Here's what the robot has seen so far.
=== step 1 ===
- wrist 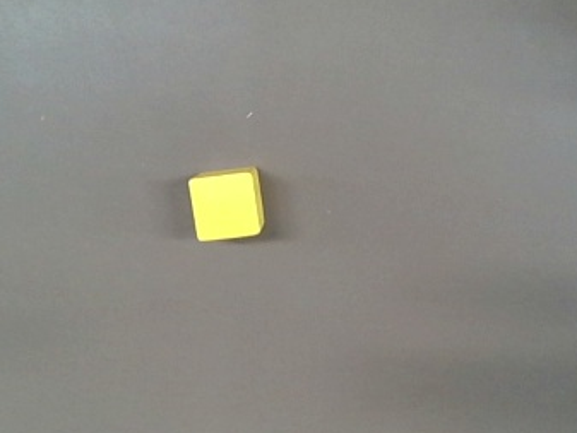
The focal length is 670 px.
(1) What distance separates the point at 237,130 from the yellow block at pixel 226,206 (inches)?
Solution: roughly 3.0 inches
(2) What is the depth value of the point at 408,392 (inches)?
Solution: Depth: 22.9 inches.
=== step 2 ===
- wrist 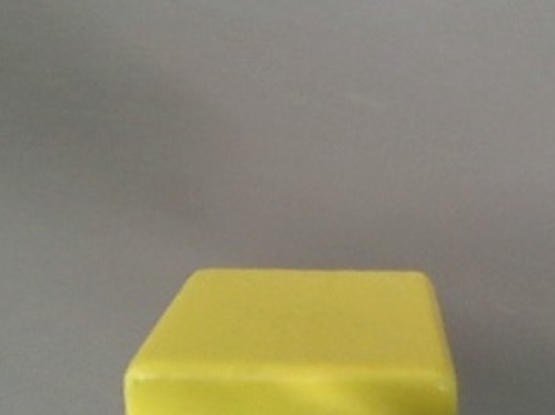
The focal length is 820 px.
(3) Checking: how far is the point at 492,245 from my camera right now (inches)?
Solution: I'd say 11.5 inches.
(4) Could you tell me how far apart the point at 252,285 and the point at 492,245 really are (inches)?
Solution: It's about 5.8 inches.
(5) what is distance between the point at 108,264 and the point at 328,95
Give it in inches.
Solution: I'd say 4.3 inches.
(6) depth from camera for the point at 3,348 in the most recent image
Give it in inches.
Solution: 13.6 inches, roughly.
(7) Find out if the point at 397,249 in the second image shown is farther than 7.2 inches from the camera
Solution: Yep.
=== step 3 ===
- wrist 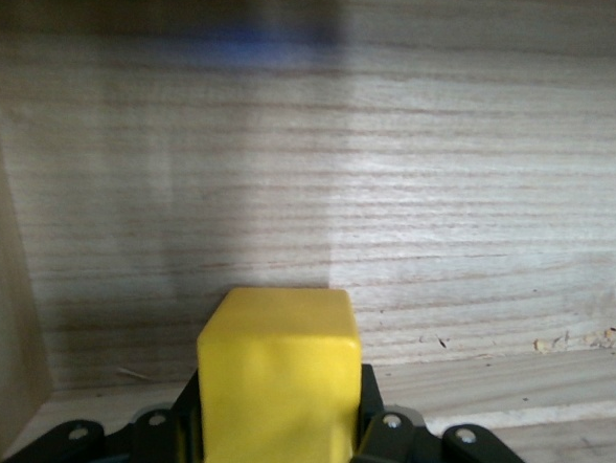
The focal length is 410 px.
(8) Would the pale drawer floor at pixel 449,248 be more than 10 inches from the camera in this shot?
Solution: Nope.
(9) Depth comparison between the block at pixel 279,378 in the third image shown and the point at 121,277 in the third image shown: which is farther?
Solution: I think the point at 121,277 in the third image shown.
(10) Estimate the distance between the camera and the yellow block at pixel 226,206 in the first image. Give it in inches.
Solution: The depth is 19.9 inches.
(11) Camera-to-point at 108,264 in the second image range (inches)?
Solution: 12.9 inches, roughly.
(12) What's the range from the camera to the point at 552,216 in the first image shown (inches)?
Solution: 21.7 inches or so.
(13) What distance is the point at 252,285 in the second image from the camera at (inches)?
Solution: Roughly 6.7 inches from the viewpoint.
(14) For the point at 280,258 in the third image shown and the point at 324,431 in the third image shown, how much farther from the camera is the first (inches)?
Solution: About 1.9 inches further away.
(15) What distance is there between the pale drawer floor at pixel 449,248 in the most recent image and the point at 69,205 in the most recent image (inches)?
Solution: Straight line: 6.3 inches.
